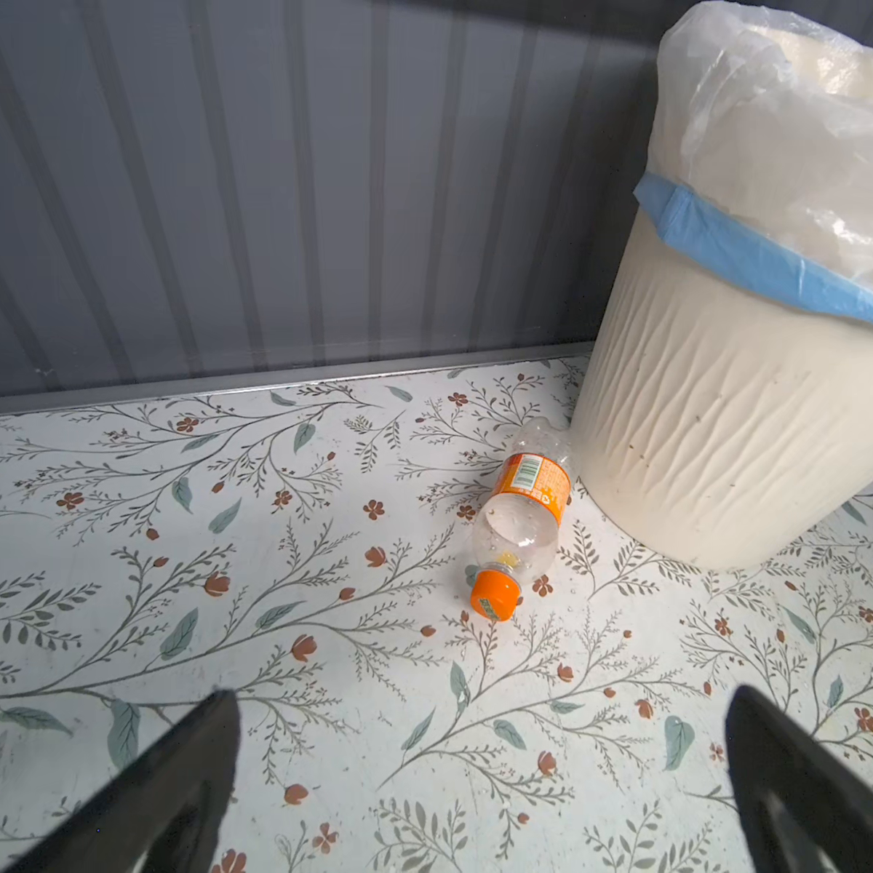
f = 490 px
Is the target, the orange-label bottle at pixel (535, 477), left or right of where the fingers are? From the hand's current position, the orange-label bottle at pixel (535, 477) is to the right.
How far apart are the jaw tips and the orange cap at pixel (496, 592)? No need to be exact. The separation between the fingertips and the orange cap at pixel (496, 592) measures 0.22 m.
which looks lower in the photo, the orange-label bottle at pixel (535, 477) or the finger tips In the photo, the finger tips appear lower than the orange-label bottle at pixel (535, 477).
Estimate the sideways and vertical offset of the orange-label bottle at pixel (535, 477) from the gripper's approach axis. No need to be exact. The in-plane displacement from the gripper axis to the orange-label bottle at pixel (535, 477) amounts to 0.04 m to the right and 0.10 m down.
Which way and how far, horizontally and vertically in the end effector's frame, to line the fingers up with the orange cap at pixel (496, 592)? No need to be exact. In the end effector's frame, pointing the fingers straight at the orange cap at pixel (496, 592) calls for a shift of 0.01 m to the right and 0.14 m down.
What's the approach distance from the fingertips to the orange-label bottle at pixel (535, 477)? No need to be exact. The along-axis distance from the fingertips to the orange-label bottle at pixel (535, 477) works out to 0.25 m.
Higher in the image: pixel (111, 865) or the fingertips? The fingertips are higher in the image.
